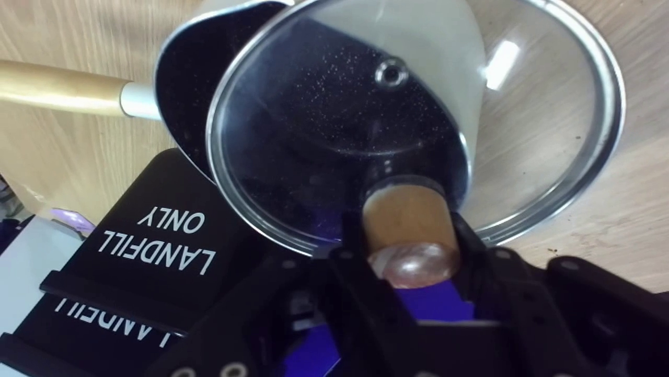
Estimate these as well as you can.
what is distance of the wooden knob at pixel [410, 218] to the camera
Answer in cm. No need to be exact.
The camera is 15 cm from the wooden knob at pixel [410, 218].

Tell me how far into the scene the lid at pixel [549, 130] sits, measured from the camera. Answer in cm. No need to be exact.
The depth is 23 cm.

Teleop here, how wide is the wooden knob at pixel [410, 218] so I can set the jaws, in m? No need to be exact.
Best guess: 0.03 m.

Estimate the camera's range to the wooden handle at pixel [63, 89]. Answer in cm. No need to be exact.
23 cm from the camera.

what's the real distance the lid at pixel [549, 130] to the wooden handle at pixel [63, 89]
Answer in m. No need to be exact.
0.29 m

